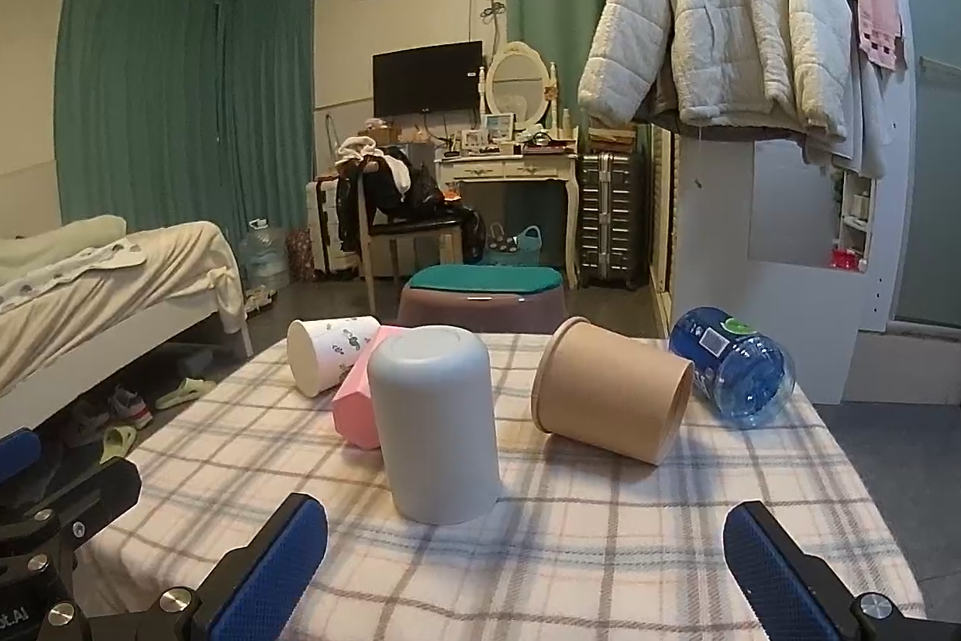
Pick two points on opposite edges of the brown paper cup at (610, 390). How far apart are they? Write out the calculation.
True size ≈ 7.3 cm
Endpoints: (592, 445), (628, 338)
Size in pixels = √((628 - 592)² + (445 - 338)²) = 113 px
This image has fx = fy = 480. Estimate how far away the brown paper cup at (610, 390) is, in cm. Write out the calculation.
Depth = focal length × true size / size in pixels = 480 × 7.3 / 113 = 31.0 cm
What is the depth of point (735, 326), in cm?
37.2
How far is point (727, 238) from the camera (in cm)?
118.7
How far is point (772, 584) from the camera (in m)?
0.079
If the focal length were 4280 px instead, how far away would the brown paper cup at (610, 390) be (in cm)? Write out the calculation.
Depth = focal length × true size / size in pixels = 4280 × 7.3 / 113 = 276.5 cm
